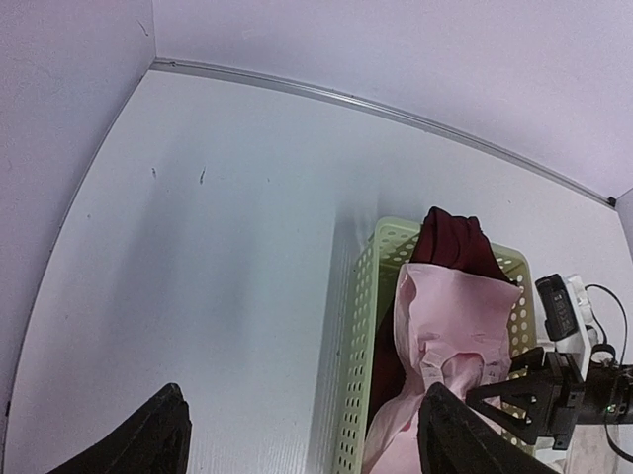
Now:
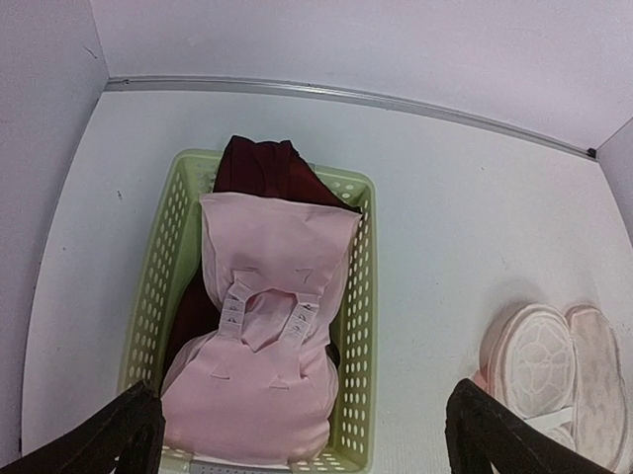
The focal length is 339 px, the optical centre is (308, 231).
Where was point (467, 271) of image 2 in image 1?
hidden
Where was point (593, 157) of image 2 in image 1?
[613, 206]
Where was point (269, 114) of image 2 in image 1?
[312, 118]
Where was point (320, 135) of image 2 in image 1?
[360, 146]
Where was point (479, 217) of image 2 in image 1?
hidden
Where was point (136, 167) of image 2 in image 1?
[175, 148]
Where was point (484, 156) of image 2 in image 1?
[510, 190]
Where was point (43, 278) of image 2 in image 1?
[62, 242]
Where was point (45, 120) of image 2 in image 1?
[91, 85]
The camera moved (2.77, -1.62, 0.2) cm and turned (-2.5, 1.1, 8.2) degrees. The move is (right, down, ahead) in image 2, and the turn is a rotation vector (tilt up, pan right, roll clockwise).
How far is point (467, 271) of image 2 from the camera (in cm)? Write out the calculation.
Same point in image 1: hidden, so can't triangulate
Depth ≈ 41.7 cm
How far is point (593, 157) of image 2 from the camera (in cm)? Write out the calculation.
Same point in image 1: (613, 206)
Lens distortion: too large to triangulate
Depth ≈ 67.8 cm
